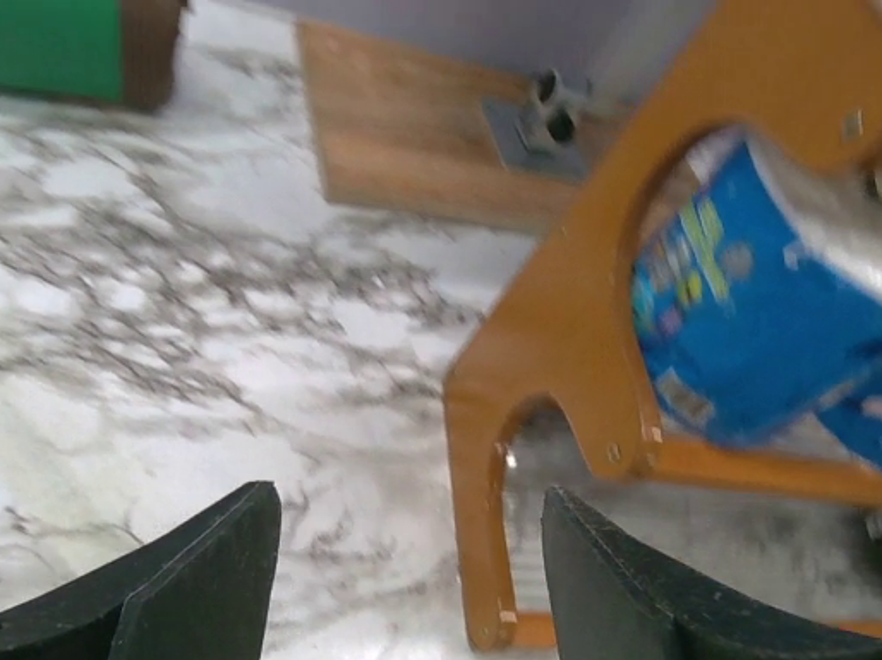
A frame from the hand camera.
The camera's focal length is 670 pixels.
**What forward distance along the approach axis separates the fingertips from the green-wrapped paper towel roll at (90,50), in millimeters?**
361

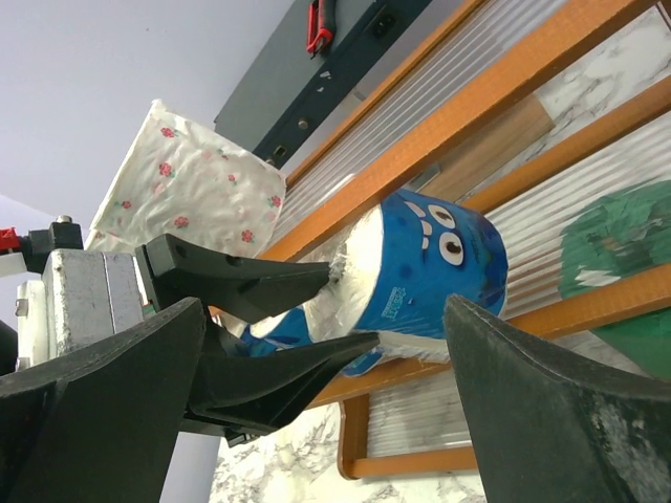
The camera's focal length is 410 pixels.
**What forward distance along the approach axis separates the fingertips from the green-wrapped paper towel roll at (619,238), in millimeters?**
90

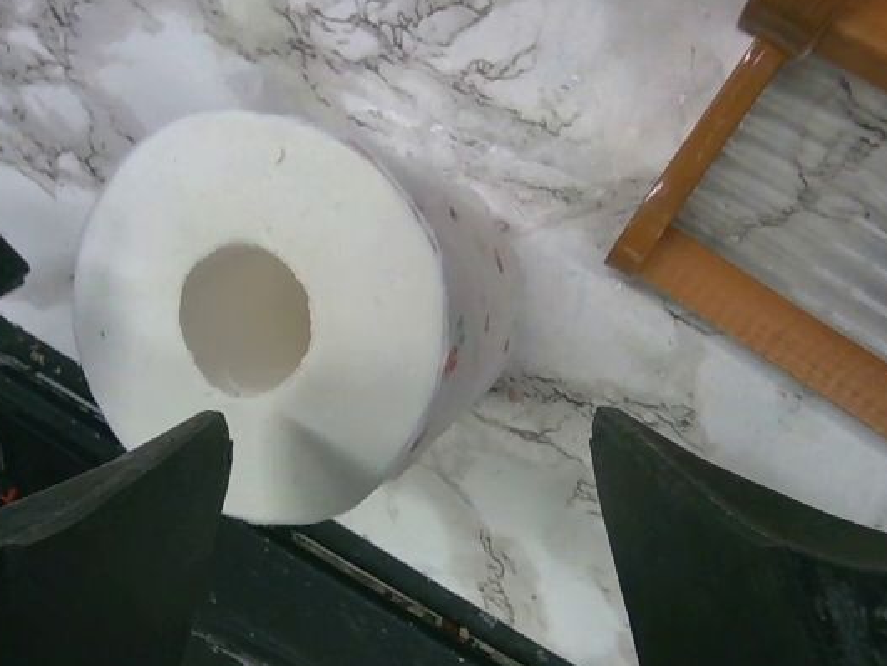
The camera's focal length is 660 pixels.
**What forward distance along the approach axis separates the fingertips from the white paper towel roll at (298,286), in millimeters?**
39

